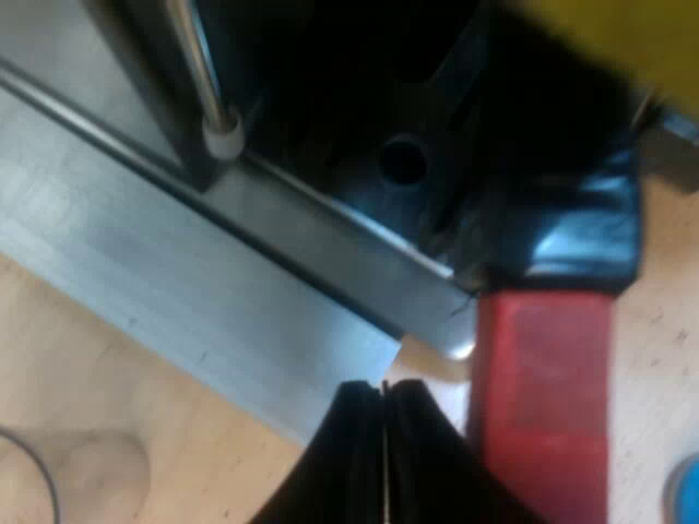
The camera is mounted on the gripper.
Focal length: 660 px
(1) Determine the distance from pixel (10, 254) to pixel (230, 225). (Unit: centimeters)
Solution: 8.1cm
(2) Work out whether pixel (10, 254) or pixel (496, 395) is the more distant one.
Solution: pixel (10, 254)
(3) Depth difference? pixel (108, 213) vs. pixel (496, 409). (Unit: centimeters)
Solution: 14.5cm
